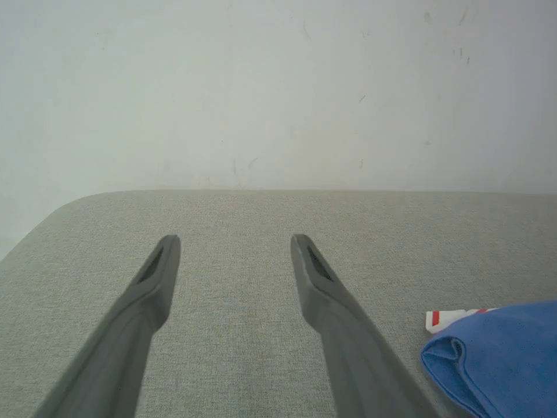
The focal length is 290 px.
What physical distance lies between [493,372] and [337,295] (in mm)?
179

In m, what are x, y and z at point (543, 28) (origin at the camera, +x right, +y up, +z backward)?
(0.468, 0.318, -0.515)

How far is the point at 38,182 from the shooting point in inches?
22.78

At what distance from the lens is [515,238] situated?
1.187 ft

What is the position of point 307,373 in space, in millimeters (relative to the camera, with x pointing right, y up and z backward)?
(20, -114, -203)

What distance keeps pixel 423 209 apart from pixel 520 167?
1.390 feet

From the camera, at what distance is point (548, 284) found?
293mm

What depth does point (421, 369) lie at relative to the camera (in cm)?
21.1

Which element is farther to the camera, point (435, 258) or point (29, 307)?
point (435, 258)

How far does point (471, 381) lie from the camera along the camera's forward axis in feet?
0.61

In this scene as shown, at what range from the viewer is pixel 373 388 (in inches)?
2.32

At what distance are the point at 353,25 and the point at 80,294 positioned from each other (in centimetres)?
55.1

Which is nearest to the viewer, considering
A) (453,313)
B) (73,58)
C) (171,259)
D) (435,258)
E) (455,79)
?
(171,259)

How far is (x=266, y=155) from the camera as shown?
59.4cm

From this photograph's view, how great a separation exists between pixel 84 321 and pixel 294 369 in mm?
178

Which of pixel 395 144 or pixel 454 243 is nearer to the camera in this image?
pixel 454 243

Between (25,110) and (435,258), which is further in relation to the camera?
(25,110)

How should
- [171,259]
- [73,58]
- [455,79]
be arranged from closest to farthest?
[171,259] → [73,58] → [455,79]

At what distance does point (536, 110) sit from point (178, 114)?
709 mm

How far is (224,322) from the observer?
23.1cm

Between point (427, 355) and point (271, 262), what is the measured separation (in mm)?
147

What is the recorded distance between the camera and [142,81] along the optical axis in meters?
0.49

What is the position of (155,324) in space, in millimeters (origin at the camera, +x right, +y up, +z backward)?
(-34, -32, -76)
